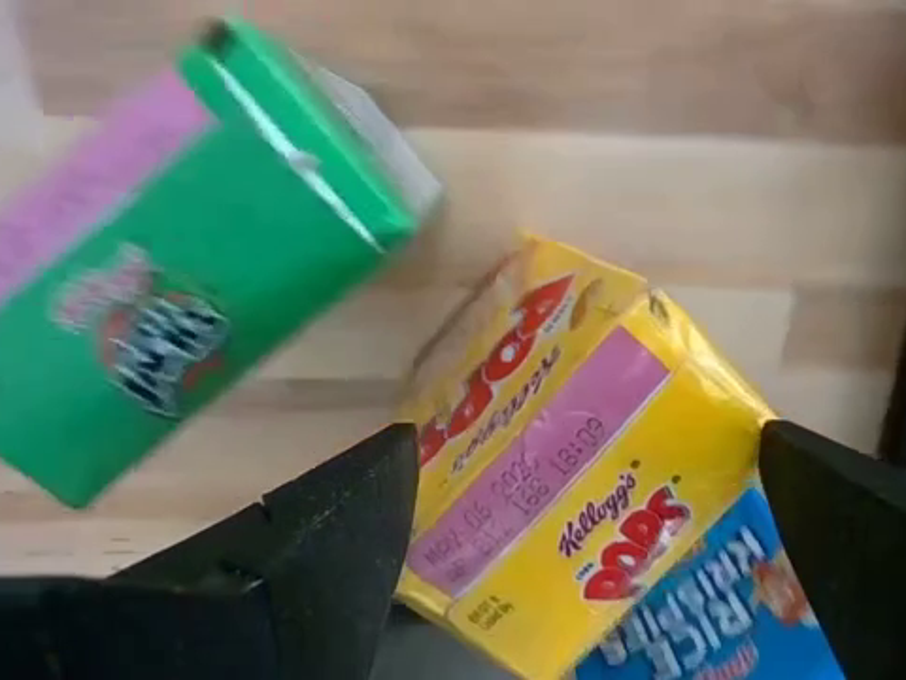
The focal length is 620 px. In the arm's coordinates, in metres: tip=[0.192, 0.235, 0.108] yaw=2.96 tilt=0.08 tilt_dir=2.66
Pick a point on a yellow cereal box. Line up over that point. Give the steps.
Yellow cereal box: at (582, 454)
Spot straight below the gripper: (594, 448)
Error right in the picture: about -0.002 m
Error up in the picture: about 0.000 m
Picture right, in the arm's axes = (cos(yaw), sin(yaw)) = (cos(2.96), sin(2.96)) = (-0.984, 0.181)
Picture up, in the arm's axes = (-sin(yaw), cos(yaw)) = (-0.181, -0.984)
Move = error right * picture right + error up * picture up = -0.002 * (-0.984, 0.181) + 0.000 * (-0.181, -0.984) = (0.002, 0.000) m
Goal = tip + move = (0.192, 0.235) + (0.002, 0.000) = (0.194, 0.235) m
Length of the move = sqrt(0.002^2 + 0.000^2) = 0.002 m
Lined up to begin with (within 0.02 m)? 0.002 < 0.02, so yes
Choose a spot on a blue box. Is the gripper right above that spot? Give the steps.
Blue box: at (706, 614)
Spot straight below the gripper: (594, 448)
Error right in the picture: about 0.038 m
Error up in the picture: about -0.069 m
Picture right, in the arm's axes = (cos(yaw), sin(yaw)) = (cos(2.96), sin(2.96)) = (-0.984, 0.181)
Picture up, in the arm's axes = (-sin(yaw), cos(yaw)) = (-0.181, -0.984)
Move = error right * picture right + error up * picture up = 0.038 * (-0.984, 0.181) + (-0.069) * (-0.181, -0.984) = (-0.025, 0.075) m
Goal = tip + move = (0.192, 0.235) + (-0.025, 0.075) = (0.167, 0.310) m
Length of the move = sqrt((-0.025)^2 + 0.075^2) = 0.079 m
Lined up (within 0.02 m)? 0.079 >= 0.02, so no
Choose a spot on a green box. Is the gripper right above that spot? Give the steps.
Green box: at (146, 280)
Spot straight below the gripper: (594, 448)
Error right in the picture: about -0.065 m
Error up in the picture: about 0.034 m
Picture right, in the arm's axes = (cos(yaw), sin(yaw)) = (cos(2.96), sin(2.96)) = (-0.984, 0.181)
Picture up, in the arm's axes = (-sin(yaw), cos(yaw)) = (-0.181, -0.984)
Move = error right * picture right + error up * picture up = -0.065 * (-0.984, 0.181) + 0.034 * (-0.181, -0.984) = (0.058, -0.045) m
Goal = tip + move = (0.192, 0.235) + (0.058, -0.045) = (0.250, 0.190) m
Length of the move = sqrt(0.058^2 + (-0.045)^2) = 0.073 m
Lined up (within 0.02 m)? 0.073 >= 0.02, so no
